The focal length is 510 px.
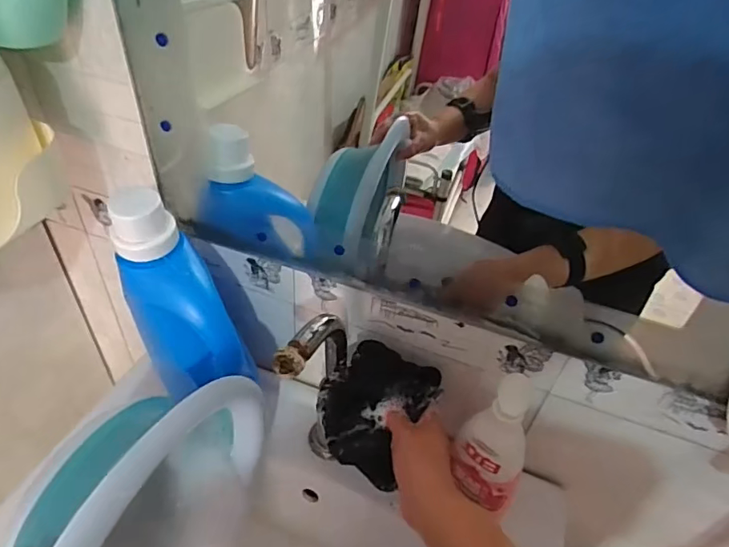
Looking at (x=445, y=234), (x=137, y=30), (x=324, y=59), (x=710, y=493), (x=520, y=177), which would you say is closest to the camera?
(x=520, y=177)

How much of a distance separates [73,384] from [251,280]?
42.9cm

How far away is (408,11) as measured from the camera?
6.125 ft

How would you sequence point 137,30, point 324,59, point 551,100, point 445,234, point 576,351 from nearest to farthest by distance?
point 551,100
point 137,30
point 576,351
point 445,234
point 324,59

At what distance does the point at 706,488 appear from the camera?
0.553 m

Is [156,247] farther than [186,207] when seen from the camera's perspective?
No

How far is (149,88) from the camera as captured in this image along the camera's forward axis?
483 millimetres

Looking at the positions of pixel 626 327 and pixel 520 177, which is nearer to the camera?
pixel 520 177

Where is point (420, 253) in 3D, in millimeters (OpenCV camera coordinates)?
(111, -39, 1006)

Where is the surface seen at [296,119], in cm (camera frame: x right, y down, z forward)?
(-17.1, -38.9, 130.5)

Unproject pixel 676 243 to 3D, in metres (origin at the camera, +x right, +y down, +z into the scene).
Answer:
(0.150, -0.015, 0.246)

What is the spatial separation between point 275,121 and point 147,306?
2.590 ft

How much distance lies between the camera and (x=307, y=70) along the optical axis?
1.278 metres

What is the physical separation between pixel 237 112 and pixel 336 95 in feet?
1.944

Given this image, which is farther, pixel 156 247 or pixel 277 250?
pixel 277 250

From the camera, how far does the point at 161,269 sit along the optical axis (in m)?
0.501

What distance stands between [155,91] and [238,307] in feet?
0.911

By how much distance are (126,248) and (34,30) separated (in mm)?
190

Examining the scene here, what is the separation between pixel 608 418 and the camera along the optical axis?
54.3cm

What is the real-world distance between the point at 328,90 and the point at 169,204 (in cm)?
96.1

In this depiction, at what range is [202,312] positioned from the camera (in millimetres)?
516

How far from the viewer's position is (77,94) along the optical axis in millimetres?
532

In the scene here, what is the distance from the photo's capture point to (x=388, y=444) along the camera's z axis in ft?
1.570
